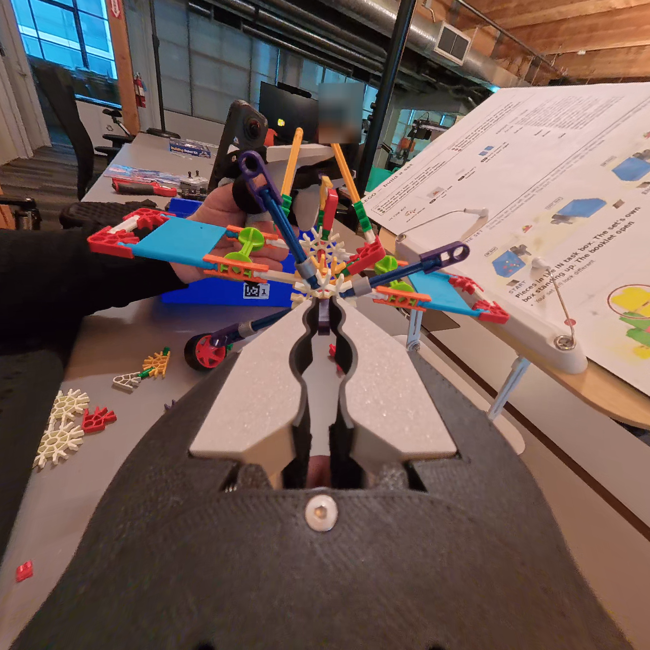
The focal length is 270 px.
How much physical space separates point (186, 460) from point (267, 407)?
0.071 ft

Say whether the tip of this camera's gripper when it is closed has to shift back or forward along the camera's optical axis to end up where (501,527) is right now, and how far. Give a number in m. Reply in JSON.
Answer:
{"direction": "back", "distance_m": 0.101}

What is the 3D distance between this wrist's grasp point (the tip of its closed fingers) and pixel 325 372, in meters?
0.227

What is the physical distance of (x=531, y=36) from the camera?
449.0 centimetres

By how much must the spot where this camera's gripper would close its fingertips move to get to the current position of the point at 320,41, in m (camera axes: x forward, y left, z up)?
(4.709, 0.076, 5.039)

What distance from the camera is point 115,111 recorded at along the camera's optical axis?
6.803 ft

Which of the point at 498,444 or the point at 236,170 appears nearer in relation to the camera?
the point at 498,444

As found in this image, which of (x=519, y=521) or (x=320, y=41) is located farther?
(x=320, y=41)

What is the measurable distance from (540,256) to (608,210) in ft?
0.215

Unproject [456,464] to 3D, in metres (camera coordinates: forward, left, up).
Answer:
(0.061, -0.030, -0.031)

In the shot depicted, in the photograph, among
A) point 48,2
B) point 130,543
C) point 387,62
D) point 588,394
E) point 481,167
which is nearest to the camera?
point 130,543

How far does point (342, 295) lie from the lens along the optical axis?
0.150 metres

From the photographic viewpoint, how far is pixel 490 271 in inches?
10.31

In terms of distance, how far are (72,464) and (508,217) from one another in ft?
1.494

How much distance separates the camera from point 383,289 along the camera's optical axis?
14.8cm

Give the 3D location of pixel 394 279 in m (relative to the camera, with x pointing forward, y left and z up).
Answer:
(0.148, -0.038, 0.025)

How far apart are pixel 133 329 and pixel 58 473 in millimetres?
183

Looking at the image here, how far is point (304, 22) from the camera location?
13.941 ft

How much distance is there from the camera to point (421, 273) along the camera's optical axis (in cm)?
17.5

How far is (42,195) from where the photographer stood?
2.734 metres

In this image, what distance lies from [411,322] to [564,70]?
7398 millimetres

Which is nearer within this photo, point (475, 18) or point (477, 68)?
point (475, 18)

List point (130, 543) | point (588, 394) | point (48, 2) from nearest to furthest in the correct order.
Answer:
1. point (130, 543)
2. point (588, 394)
3. point (48, 2)

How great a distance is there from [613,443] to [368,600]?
53.3 centimetres

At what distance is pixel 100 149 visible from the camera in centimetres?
156.4

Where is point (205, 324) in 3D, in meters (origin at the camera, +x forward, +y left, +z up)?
(0.392, 0.171, 0.001)

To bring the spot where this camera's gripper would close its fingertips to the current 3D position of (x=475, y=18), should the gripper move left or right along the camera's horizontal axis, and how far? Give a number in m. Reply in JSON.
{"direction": "right", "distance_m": 2.369}
